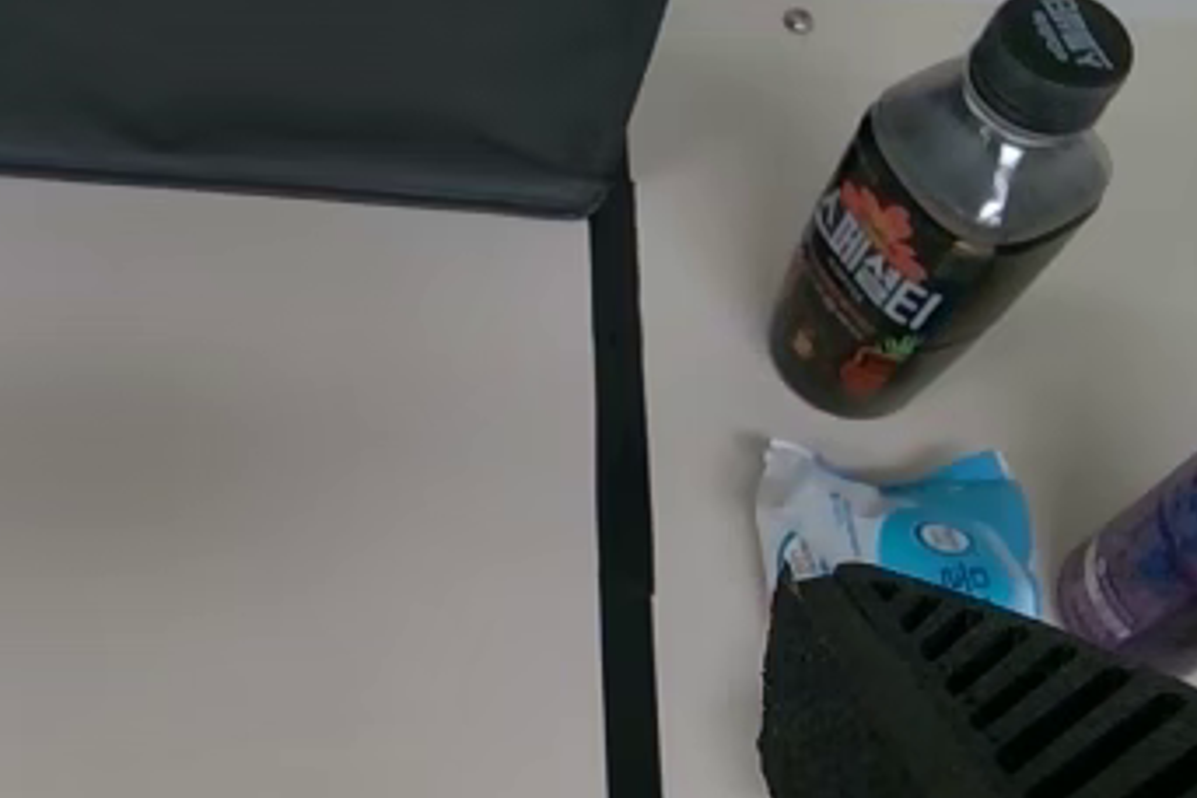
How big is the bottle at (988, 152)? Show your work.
Physical span ≈ 16.3 cm
Edges: (785, 380), (1111, 15)
Apparent span = sqrt((1111 - 785)^2 + (380 - 15)^2) = 489 px
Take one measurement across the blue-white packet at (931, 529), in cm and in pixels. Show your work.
Physical span ≈ 8.6 cm
Edges: (756, 521), (1029, 534)
Apparent span = sqrt((1029 - 756)^2 + (534 - 521)^2) = 273 px
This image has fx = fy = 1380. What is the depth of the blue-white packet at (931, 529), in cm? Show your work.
Depth = focal length * physical span / apparent span = 1380 * 8.6 / 273 = 43.5 cm
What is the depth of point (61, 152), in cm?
51.2
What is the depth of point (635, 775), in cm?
44.5
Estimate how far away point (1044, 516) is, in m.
0.50
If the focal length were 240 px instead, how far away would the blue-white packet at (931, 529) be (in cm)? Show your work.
Depth = focal length * physical span / apparent span = 240 * 8.6 / 273 = 7.6 cm
